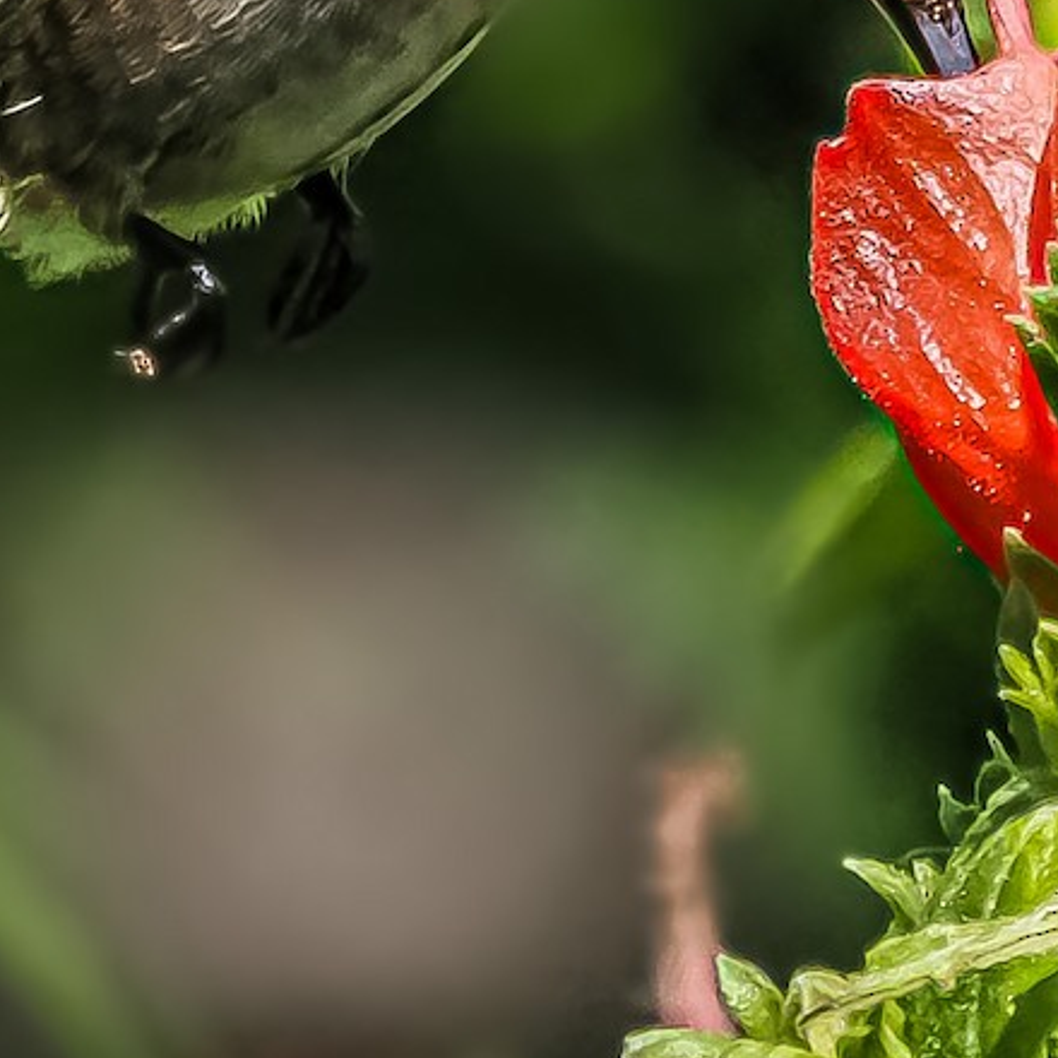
**Question:** depth of the red flower @ [982, 251]
(in metres)
**Answer:** roughly 0.214 m

